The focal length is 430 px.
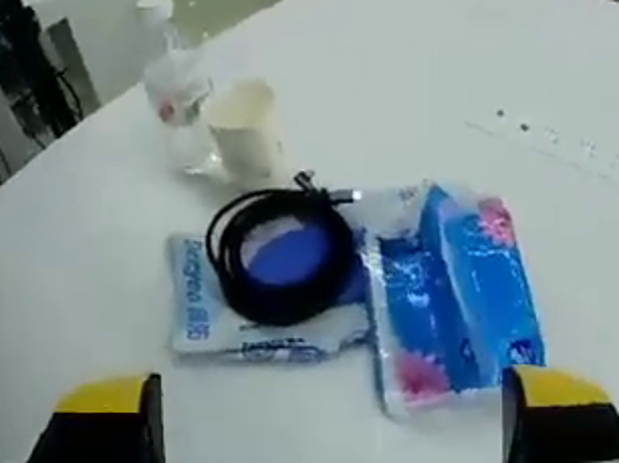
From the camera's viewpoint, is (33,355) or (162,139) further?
(162,139)

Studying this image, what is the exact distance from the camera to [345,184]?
0.370 meters

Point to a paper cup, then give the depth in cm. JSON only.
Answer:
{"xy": [244, 127], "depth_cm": 31.3}

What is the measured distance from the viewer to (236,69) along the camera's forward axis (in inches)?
21.54

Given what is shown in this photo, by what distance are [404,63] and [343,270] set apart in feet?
1.084

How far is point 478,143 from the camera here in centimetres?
38.1

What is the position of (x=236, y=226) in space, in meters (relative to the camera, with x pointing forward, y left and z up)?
(0.326, 0.056, 0.004)

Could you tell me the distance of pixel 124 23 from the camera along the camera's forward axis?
1.670 m

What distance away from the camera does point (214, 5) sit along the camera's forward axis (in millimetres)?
2832

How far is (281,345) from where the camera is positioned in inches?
10.64

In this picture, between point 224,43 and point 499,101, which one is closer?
point 499,101

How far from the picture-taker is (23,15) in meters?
0.574

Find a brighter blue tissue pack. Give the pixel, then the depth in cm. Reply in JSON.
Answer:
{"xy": [460, 300], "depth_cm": 22.2}

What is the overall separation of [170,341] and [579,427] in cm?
27.3

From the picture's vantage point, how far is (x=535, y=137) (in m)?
0.377

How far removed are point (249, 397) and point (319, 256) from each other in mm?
111

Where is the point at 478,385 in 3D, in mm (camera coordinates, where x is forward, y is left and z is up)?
(196, -85, -80)

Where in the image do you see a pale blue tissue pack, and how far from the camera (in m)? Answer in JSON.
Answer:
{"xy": [206, 323], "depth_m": 0.285}

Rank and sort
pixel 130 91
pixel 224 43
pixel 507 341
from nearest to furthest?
pixel 507 341 → pixel 130 91 → pixel 224 43

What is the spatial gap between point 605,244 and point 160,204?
0.396 meters

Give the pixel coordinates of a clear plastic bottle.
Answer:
(172, 87)
